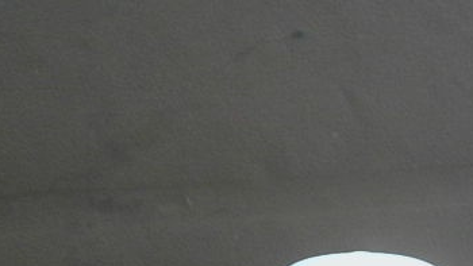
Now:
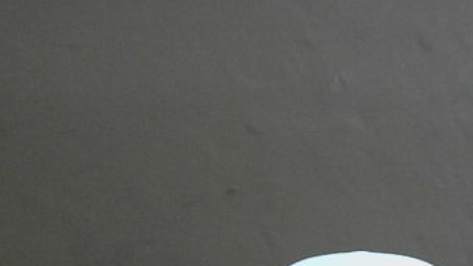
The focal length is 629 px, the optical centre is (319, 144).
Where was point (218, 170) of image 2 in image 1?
[278, 7]
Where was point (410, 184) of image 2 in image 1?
out of view
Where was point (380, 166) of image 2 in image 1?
out of view
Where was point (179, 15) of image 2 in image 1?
out of view
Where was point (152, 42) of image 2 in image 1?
out of view
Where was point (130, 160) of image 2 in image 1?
out of view
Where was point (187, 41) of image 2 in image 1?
out of view
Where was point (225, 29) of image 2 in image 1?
out of view
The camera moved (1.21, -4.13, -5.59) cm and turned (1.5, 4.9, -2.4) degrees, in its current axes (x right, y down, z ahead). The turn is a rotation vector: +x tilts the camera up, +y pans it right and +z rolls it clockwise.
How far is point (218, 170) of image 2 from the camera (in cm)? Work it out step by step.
In image 1: (278, 7)
Lens distortion: small
With the camera's turn undone = (278, 7) rotated by (-1.5, -4.9, 2.4) degrees = (229, 20)
Parallax in y = 20 - 170 = -150 px
Pixels from centre = 20 - 144 = -124 px
Depth = (focal length · move down - pixels from centre · move ahead) / parallax = (629 · (-4.13) - (-124) · (-5.59)) / (-150) = (-2597.77 - 693.16) / (-150) = -3290.93 / (-150) = 21.9 cm
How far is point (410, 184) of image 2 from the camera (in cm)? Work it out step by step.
In image 1: out of view, so can't triangulate
Depth ≈ 22.2 cm
